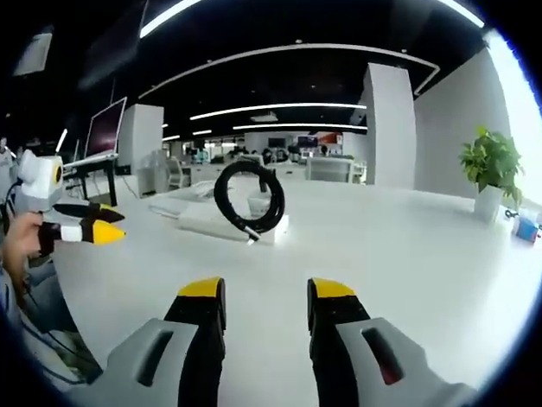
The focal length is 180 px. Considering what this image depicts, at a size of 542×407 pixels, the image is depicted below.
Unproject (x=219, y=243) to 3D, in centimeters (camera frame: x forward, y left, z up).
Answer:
(28.7, 8.5, -6.5)

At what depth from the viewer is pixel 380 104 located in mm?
2173

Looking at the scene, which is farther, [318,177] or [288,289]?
[318,177]

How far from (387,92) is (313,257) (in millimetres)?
3161

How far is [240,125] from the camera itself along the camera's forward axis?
481.5 centimetres

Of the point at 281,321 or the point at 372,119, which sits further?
the point at 372,119

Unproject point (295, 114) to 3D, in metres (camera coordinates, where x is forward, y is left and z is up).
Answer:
(4.679, -0.687, 2.495)

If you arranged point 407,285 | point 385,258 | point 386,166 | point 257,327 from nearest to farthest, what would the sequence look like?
point 257,327, point 407,285, point 385,258, point 386,166

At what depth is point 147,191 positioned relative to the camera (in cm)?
360.5

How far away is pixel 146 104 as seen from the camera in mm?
3583

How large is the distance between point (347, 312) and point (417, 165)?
12.378ft

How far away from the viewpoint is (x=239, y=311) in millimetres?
146

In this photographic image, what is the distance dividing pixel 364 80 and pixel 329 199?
3310mm

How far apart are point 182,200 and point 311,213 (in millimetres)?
406

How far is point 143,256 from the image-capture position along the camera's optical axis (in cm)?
21.8

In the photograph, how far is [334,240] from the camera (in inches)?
11.84

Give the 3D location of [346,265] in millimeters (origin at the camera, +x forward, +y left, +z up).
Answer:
(223, -102, -84)

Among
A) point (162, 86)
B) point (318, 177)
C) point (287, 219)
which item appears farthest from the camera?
point (162, 86)

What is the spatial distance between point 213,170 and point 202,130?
2.664 m

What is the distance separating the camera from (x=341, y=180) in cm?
161.2

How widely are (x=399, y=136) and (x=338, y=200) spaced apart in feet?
8.530

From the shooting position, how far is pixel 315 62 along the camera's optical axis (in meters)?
2.486

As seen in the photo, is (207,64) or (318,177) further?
(207,64)
